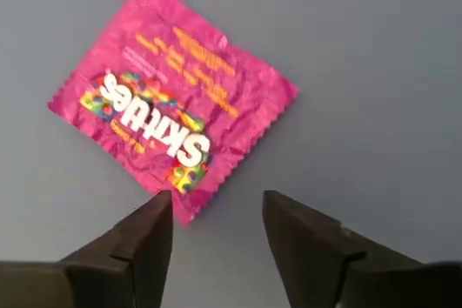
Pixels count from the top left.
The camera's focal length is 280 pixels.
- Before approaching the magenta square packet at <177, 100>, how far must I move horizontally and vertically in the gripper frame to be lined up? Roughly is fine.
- Left: 2 cm, up: 4 cm.
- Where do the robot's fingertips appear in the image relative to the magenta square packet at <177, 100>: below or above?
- Below.
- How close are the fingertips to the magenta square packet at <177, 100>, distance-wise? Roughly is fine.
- 5 cm.
